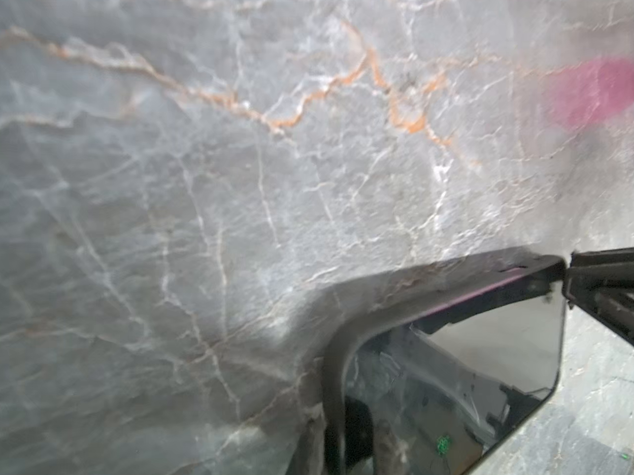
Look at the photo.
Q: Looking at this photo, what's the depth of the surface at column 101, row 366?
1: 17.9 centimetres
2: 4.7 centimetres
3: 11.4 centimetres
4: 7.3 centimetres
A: 4
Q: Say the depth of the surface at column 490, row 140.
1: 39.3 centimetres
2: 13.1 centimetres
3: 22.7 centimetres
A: 2
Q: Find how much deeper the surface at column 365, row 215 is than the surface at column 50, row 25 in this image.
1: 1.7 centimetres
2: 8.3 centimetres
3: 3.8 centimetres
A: 3
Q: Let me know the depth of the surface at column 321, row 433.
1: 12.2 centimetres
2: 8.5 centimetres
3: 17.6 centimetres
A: 2
